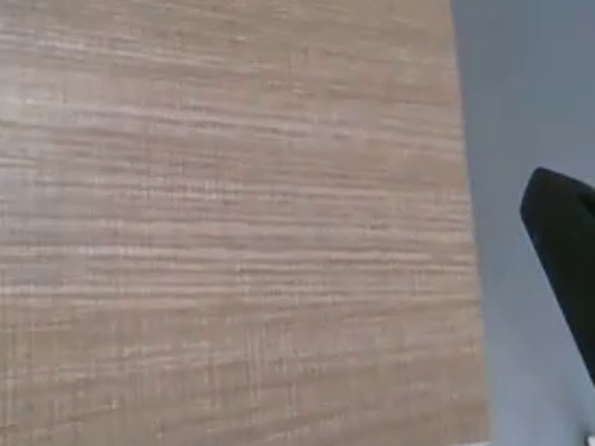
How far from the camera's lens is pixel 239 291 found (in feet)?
0.840

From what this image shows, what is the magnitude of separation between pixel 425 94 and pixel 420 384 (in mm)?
123

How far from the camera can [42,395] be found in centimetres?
21.5

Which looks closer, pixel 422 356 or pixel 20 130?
pixel 20 130

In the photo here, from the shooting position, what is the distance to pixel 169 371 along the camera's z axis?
238 mm

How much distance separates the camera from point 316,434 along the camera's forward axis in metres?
0.261

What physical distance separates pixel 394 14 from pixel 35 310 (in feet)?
0.647

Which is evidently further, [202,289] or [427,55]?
[427,55]

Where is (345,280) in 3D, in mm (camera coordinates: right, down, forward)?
(18, 22, 279)

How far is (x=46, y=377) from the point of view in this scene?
21.7 cm

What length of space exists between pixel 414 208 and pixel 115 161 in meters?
0.127

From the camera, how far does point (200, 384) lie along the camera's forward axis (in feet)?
0.796

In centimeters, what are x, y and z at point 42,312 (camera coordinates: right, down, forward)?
(-8.2, 2.9, 21.9)

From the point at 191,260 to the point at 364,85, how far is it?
0.108 m

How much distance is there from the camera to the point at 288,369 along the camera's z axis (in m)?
0.261

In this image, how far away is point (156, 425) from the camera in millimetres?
232

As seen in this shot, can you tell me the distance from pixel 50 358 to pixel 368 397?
123mm

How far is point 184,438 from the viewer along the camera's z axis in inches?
9.28

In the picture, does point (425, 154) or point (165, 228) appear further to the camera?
point (425, 154)

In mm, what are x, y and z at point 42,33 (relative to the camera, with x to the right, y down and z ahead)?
(-87, -65, 232)
